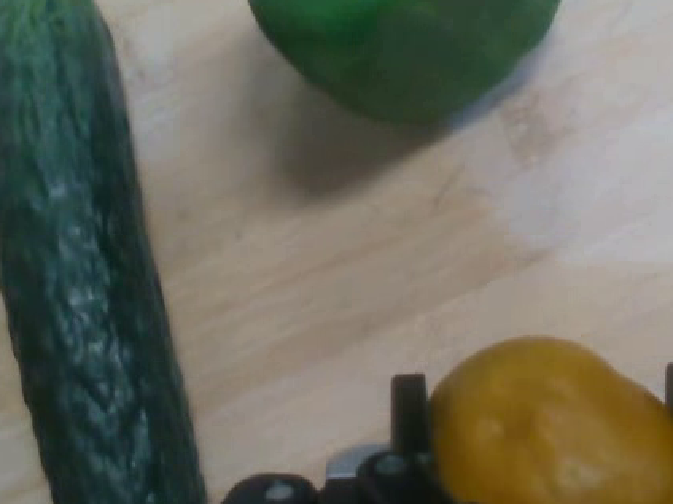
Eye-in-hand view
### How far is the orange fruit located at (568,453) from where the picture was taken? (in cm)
15.5 cm

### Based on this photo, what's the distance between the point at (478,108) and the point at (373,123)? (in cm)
2.9 cm

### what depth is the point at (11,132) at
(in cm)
25.0 cm

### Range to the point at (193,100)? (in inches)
11.2 in

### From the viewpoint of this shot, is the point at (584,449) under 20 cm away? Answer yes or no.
yes

